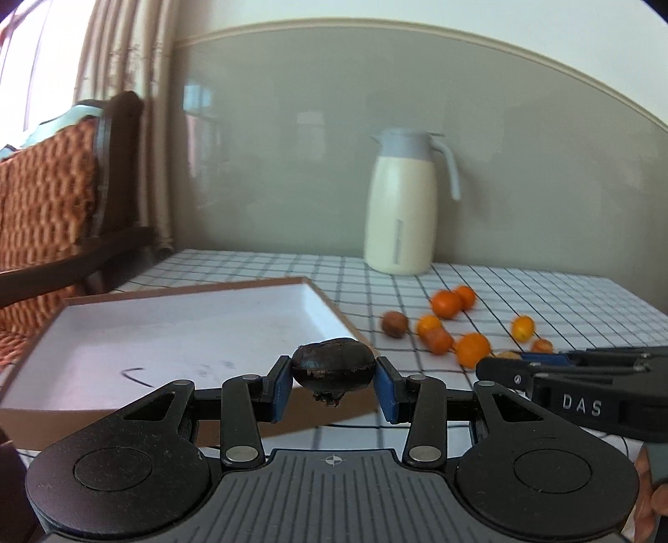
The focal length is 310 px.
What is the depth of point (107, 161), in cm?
48.6
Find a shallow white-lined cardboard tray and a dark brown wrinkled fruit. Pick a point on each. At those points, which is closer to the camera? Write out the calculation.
Shallow white-lined cardboard tray: pixel (166, 330), depth ~ 33.1 cm
Dark brown wrinkled fruit: pixel (333, 365), depth ~ 13.1 cm
Comparison: 13.1 < 33.1
Answer: dark brown wrinkled fruit
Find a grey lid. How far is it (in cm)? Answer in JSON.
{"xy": [406, 145], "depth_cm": 49.5}
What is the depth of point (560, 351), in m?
0.32
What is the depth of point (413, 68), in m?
0.55
